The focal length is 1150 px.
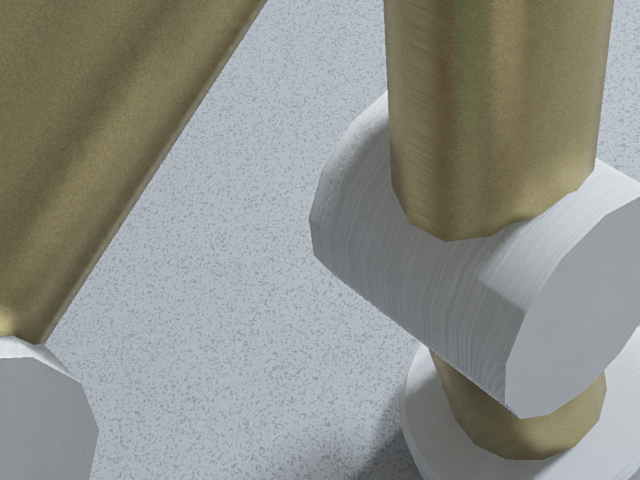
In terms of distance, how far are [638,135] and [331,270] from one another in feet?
0.930

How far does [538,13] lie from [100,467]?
1.355 ft

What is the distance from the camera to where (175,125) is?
0.305 metres

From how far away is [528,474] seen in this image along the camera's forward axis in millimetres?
552

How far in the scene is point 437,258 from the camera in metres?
0.430

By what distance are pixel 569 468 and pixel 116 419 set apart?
0.270m

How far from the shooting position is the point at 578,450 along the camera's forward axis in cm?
55.2

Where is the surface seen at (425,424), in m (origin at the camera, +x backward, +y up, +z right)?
(-0.581, -0.093, 0.053)

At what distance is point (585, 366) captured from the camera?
466 millimetres

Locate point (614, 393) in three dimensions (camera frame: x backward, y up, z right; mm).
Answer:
(-564, -75, 144)

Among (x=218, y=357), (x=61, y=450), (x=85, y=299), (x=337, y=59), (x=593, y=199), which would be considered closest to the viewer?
(x=61, y=450)

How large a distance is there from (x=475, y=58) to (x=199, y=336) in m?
0.368

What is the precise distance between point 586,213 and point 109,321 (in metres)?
0.388

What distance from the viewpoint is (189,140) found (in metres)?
0.791

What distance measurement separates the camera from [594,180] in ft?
1.395

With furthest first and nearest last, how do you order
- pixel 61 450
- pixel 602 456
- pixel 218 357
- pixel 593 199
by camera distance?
pixel 218 357
pixel 602 456
pixel 593 199
pixel 61 450

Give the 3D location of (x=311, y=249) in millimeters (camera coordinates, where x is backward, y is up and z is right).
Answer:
(-709, -6, -5)

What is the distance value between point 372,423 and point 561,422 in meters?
0.130

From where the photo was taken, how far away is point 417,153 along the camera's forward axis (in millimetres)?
410

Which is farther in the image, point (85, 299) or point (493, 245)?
point (85, 299)

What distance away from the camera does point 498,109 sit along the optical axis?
37.8cm

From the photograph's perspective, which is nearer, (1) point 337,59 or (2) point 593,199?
(2) point 593,199

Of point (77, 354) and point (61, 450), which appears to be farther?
point (77, 354)
